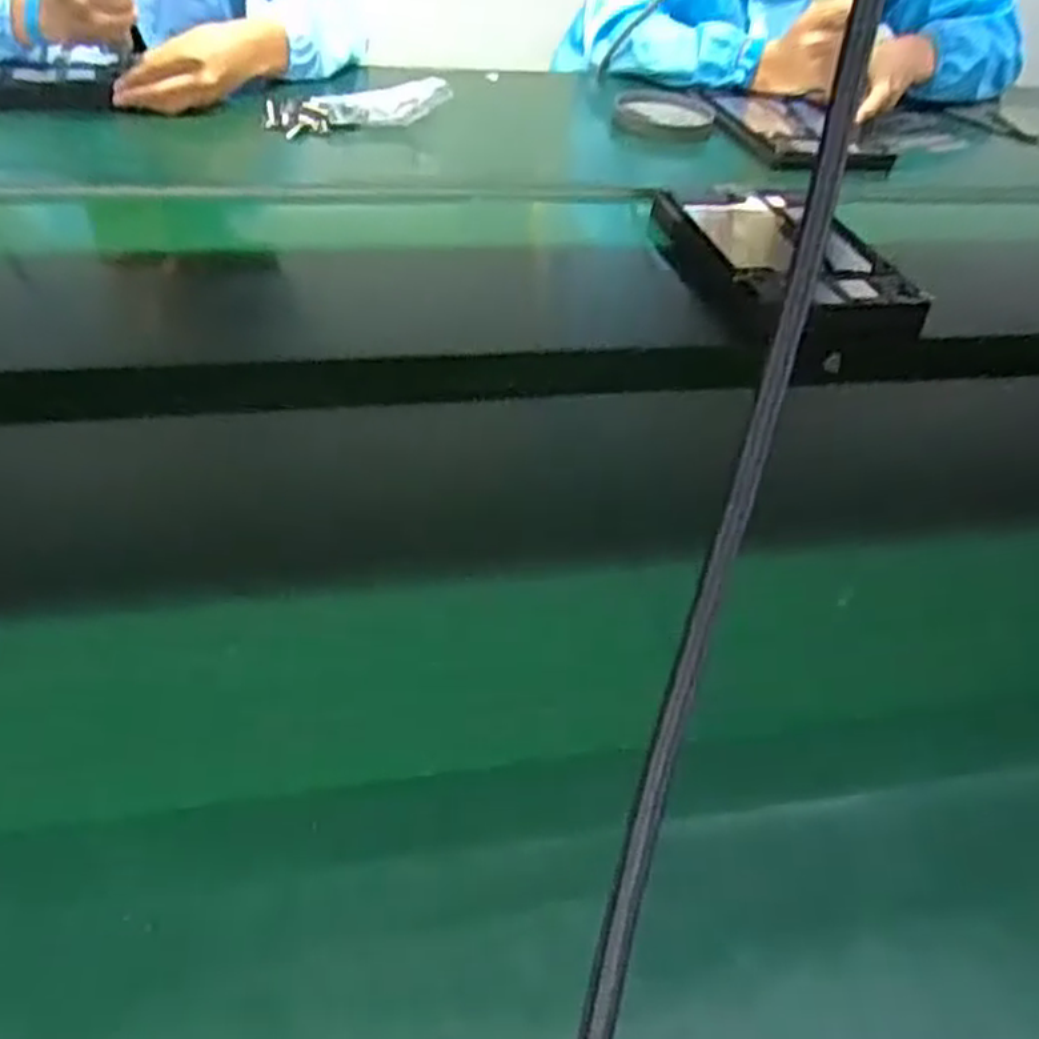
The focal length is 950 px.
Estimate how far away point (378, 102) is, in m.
1.008
